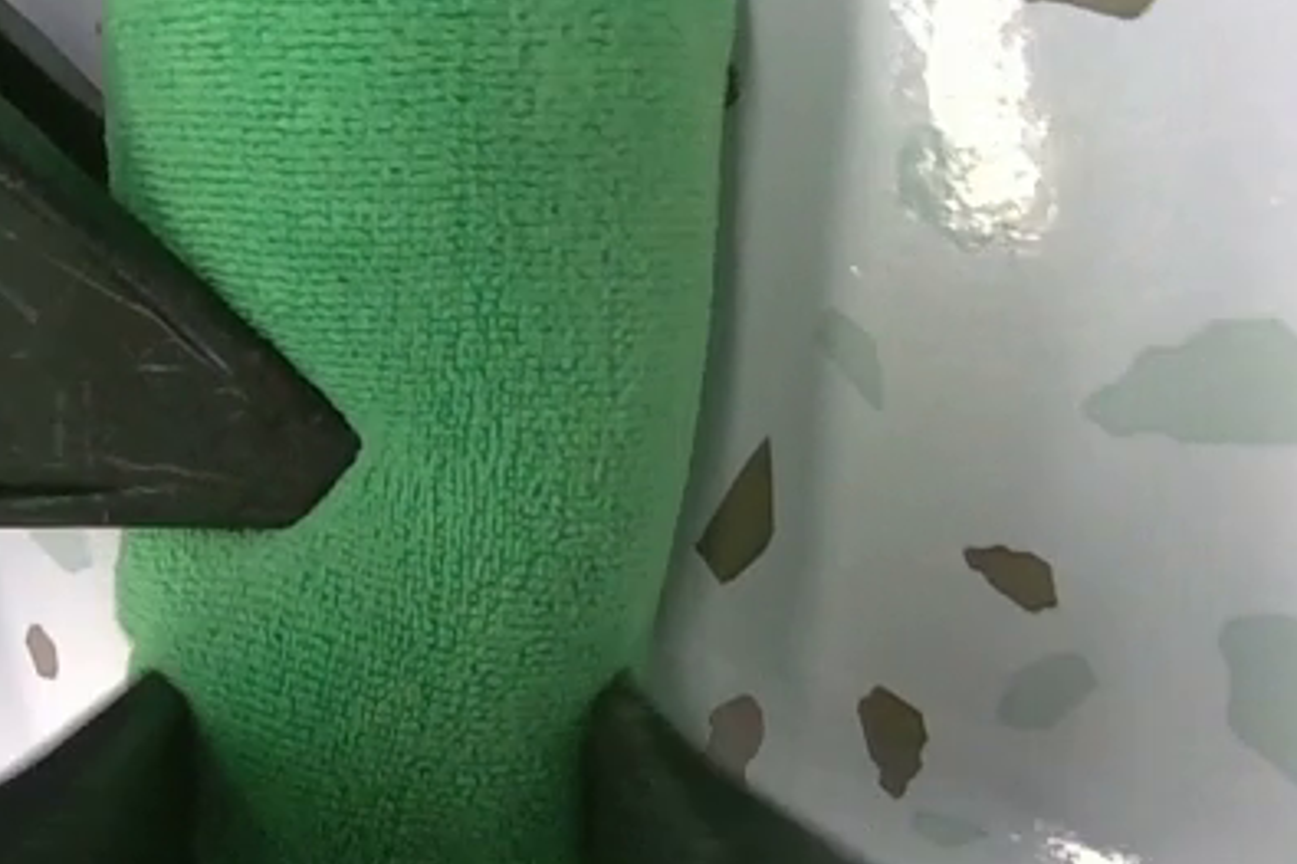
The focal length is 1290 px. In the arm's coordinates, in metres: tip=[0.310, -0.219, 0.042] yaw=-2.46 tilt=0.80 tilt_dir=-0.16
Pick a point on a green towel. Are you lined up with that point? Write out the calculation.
Green towel: pixel (425, 18)
Going straight down, the gripper lands at: (393, 684)
Offset right in the picture ≈ 0.016 m
Offset up in the picture ≈ 0.071 m
Picture right, in the arm's axes = (cos(yaw), sin(yaw)) = (cos(-2.46), sin(-2.46)) = (-0.777, -0.630)
Picture up, in the arm's axes = (-sin(yaw), cos(yaw)) = (0.630, -0.777)
Move = offset right × picture right + offset up × picture up = 0.016 × (-0.777, -0.630) + 0.071 × (0.630, -0.777) = (0.032, -0.065) m
Goal = tip + move = (0.310, -0.219) + (0.032, -0.065) = (0.342, -0.284) m
Distance to move = √(0.032² + (-0.065)²) = 0.072 m
Lined up (within 0.02 m)? 0.072 ≥ 0.02, so no
